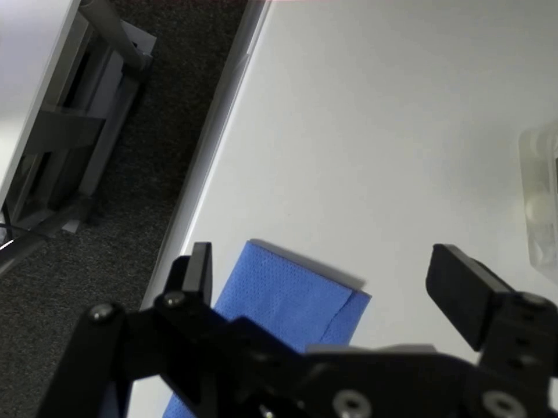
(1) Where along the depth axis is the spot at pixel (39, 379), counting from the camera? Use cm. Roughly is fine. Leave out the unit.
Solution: 119
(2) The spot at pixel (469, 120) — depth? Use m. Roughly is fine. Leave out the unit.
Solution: 0.39
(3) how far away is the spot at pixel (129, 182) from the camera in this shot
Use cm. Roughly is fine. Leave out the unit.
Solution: 111
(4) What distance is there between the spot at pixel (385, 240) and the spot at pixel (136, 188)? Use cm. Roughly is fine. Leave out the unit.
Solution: 86
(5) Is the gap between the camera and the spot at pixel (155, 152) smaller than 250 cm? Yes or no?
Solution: Yes.
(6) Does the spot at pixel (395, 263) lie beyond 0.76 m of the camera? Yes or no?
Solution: No.
